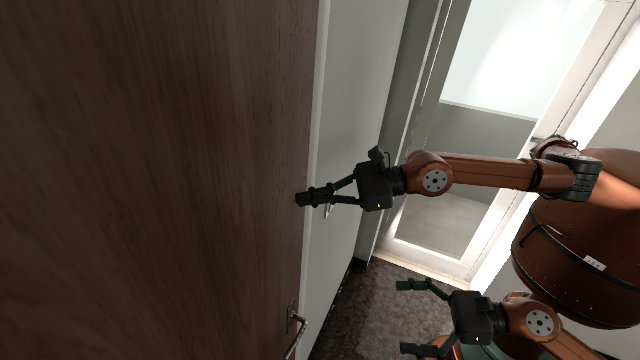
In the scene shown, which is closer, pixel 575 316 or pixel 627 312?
pixel 627 312

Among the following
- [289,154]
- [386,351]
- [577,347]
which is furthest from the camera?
[386,351]

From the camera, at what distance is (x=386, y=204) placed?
1.848ft

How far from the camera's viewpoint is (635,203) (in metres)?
0.68

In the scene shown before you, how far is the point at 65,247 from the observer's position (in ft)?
0.70

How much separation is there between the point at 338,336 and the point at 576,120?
1.82 meters

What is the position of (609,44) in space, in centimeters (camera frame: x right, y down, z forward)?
(131.6, -61.6, 127.1)

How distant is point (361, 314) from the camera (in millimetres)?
1959

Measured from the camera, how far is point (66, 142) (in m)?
0.19

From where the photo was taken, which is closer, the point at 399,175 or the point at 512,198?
the point at 399,175

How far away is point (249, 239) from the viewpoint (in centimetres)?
48.0

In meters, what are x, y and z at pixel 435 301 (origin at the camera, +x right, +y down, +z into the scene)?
(0.863, 0.908, 2.090)

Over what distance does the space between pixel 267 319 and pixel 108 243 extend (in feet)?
1.76

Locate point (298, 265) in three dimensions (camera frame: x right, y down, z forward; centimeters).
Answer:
(-6.1, 24.3, 79.4)

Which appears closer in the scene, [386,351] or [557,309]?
[557,309]

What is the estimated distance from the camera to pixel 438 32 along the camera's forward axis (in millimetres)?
1506

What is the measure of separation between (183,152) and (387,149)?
4.926ft

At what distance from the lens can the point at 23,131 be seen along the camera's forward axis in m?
0.17

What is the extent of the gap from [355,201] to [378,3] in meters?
0.63

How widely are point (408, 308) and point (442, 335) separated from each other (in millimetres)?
340

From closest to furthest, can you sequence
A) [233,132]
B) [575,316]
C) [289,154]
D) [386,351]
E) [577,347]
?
[233,132]
[289,154]
[577,347]
[575,316]
[386,351]

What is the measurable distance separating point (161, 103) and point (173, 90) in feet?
0.06

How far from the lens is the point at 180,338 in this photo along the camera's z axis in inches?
15.14
